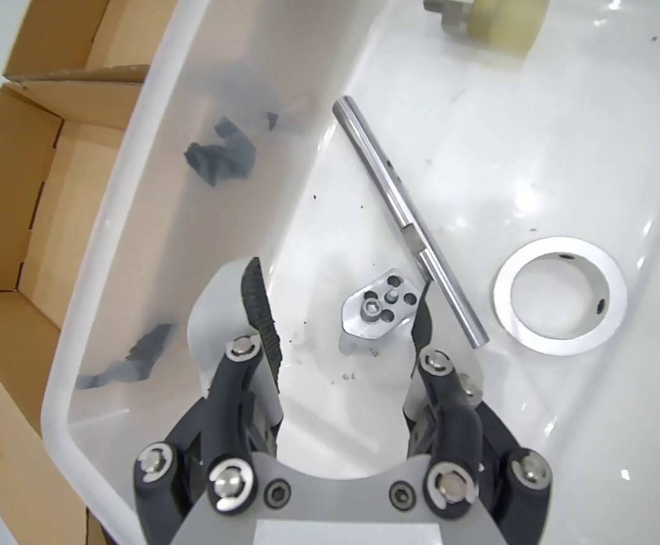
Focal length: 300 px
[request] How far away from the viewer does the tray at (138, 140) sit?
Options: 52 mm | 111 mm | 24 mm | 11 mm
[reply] 111 mm
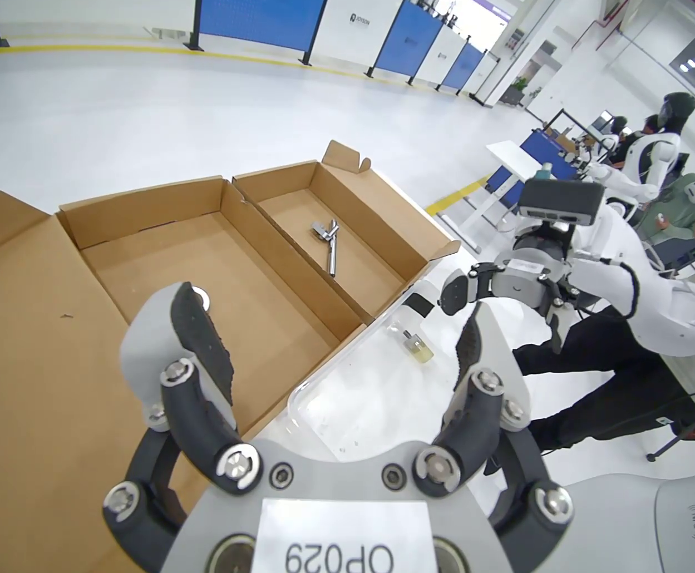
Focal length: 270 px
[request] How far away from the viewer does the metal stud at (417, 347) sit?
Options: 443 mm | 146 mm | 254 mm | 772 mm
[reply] 443 mm
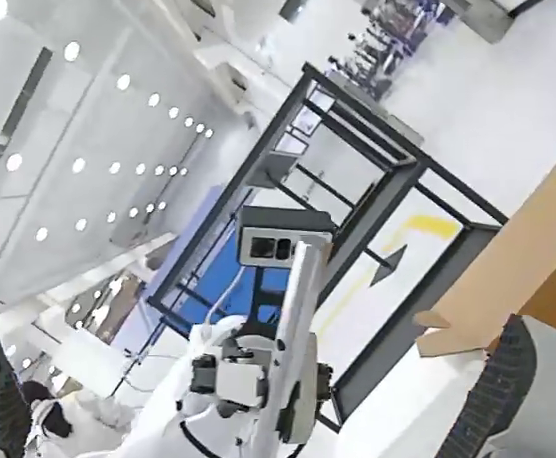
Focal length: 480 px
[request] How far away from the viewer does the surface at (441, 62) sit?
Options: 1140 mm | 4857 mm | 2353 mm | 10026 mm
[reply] 4857 mm
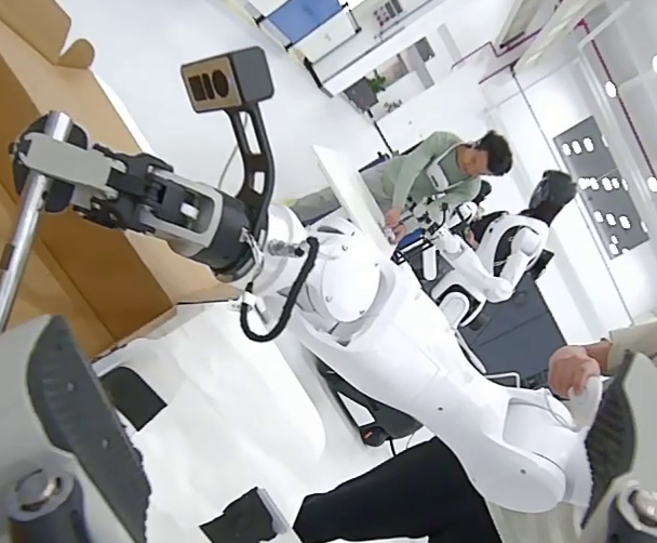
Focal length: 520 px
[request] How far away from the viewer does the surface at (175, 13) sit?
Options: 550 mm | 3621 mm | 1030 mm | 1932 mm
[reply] 3621 mm
